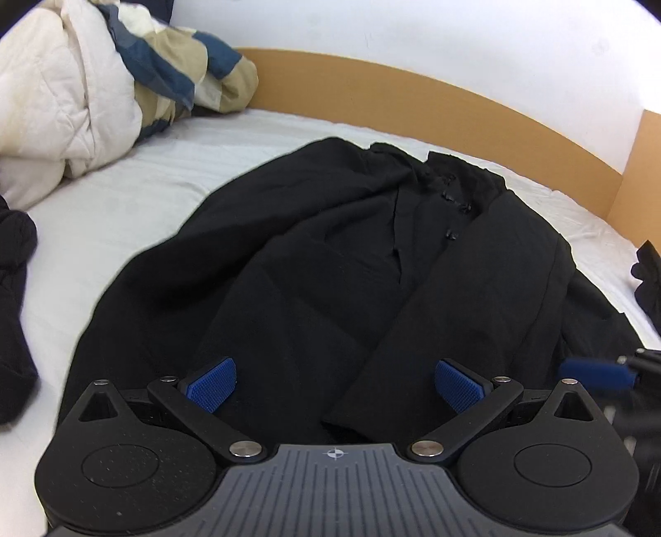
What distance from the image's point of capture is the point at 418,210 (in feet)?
1.21

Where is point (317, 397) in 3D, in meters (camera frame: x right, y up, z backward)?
(-0.010, -0.060, -0.153)

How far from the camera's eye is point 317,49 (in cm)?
76.3

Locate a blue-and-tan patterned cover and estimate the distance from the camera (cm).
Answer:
(186, 79), 42.3 cm

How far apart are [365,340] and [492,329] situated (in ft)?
0.27

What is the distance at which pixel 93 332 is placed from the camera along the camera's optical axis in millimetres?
126

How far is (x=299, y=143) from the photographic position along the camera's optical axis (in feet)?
1.98

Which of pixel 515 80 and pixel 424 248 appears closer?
pixel 424 248

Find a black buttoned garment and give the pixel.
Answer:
(351,256)

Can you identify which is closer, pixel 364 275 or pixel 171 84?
pixel 364 275

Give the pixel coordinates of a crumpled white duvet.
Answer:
[62, 95]

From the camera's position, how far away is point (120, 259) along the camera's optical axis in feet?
0.74

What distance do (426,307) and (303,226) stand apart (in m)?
0.11

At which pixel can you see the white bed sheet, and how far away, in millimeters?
(136,198), 314 millimeters

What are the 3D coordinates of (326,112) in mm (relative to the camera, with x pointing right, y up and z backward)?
(-31, 512, -834)

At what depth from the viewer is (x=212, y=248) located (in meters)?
0.19

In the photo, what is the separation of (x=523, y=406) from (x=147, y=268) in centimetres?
19.2

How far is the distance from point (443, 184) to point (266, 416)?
44.8cm

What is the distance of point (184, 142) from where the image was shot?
510 millimetres

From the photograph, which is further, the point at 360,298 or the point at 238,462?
the point at 360,298

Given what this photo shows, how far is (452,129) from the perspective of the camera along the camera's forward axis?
822 millimetres
